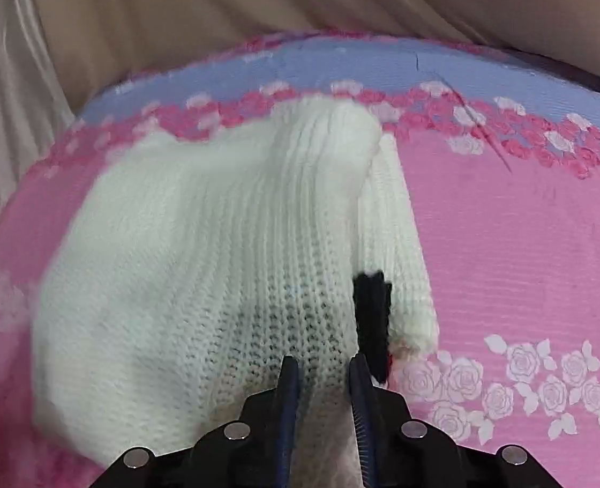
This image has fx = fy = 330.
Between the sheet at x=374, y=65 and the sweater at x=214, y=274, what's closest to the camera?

Should be the sweater.

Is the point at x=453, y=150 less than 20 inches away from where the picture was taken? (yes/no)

Yes.

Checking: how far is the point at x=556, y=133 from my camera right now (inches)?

Its depth is about 10.7 inches.

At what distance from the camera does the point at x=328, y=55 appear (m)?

Its depth is about 0.430 meters.

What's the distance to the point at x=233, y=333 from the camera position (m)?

Roughly 0.127 meters.

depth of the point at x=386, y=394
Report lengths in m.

Roughly 0.088 meters from the viewpoint.

